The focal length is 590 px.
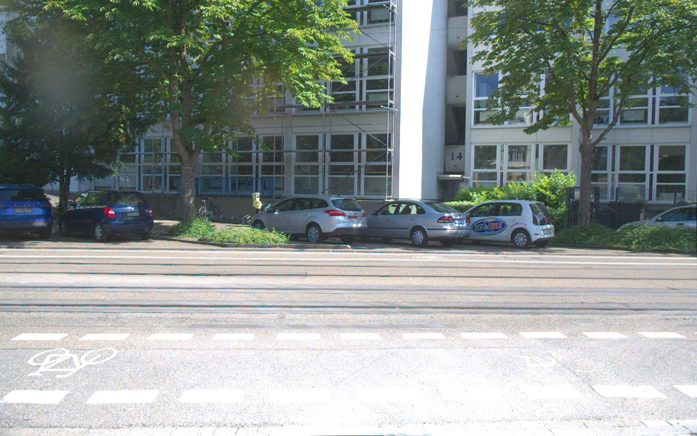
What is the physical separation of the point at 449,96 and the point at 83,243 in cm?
2200

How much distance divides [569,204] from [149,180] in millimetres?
20758

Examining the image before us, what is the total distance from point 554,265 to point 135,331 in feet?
31.6

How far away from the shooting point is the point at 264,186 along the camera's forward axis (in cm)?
2718

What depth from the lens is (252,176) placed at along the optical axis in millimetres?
29285

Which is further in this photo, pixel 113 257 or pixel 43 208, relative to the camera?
pixel 43 208

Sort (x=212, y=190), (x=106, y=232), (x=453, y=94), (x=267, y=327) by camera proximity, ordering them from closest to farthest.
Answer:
(x=267, y=327)
(x=106, y=232)
(x=212, y=190)
(x=453, y=94)

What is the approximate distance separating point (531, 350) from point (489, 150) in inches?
1257

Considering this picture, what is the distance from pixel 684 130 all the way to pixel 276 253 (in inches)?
936

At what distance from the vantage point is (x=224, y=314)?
300 inches

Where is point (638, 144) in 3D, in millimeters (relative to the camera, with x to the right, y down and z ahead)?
(14713, -3480, 30357)

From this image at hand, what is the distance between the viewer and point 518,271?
39.6ft

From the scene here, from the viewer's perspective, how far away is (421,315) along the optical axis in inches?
303

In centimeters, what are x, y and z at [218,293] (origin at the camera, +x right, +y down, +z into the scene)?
(-206, 114, 892)

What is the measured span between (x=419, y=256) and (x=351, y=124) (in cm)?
1311

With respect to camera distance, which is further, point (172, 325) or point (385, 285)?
point (385, 285)

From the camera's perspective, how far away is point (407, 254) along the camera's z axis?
15.6 metres

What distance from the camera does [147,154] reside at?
31.7 meters

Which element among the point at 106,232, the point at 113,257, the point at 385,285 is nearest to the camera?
the point at 385,285

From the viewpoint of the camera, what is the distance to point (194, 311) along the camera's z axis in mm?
7691

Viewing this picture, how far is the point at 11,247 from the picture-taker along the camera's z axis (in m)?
16.0

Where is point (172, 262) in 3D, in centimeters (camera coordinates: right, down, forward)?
(-397, 100, 1279)

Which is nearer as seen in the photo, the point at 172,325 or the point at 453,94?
the point at 172,325
